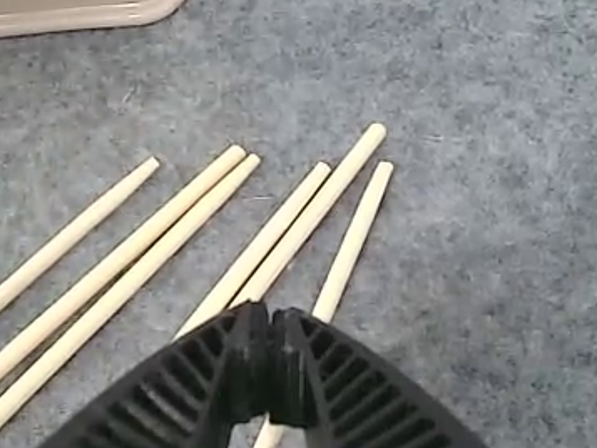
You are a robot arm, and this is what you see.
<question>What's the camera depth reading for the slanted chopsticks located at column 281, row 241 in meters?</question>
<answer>0.217 metres</answer>
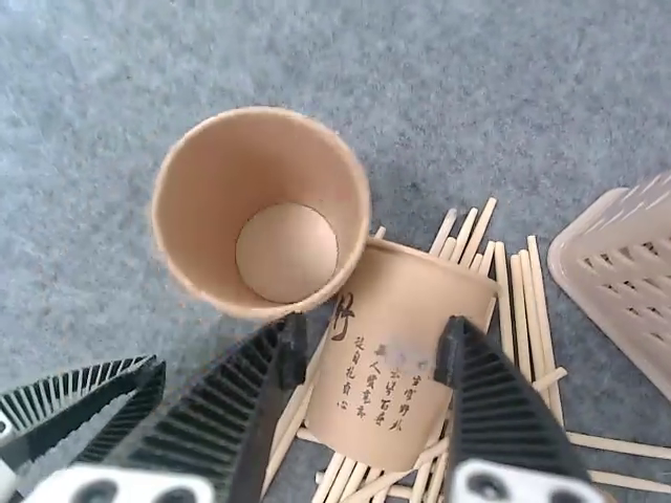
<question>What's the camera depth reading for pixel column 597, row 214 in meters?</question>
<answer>0.257 metres</answer>
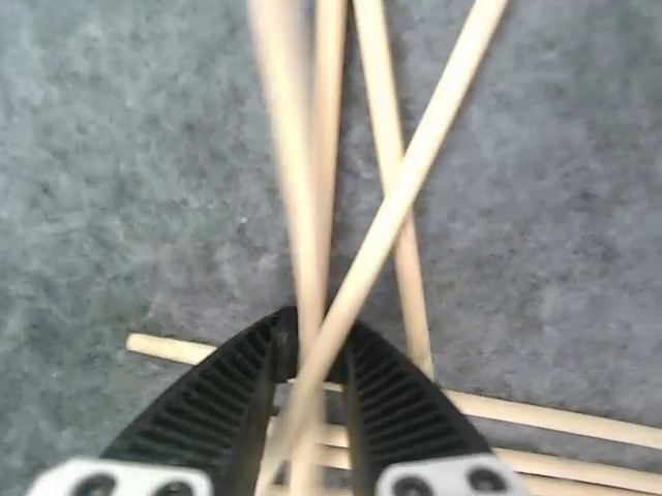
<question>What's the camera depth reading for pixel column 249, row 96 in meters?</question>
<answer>0.112 metres</answer>
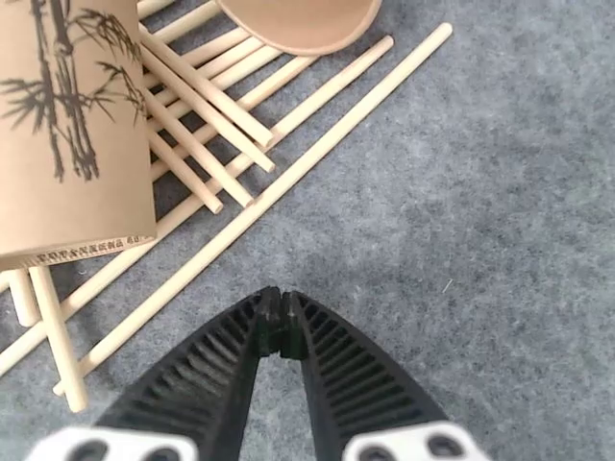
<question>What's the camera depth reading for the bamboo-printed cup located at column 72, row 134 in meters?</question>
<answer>0.105 metres</answer>
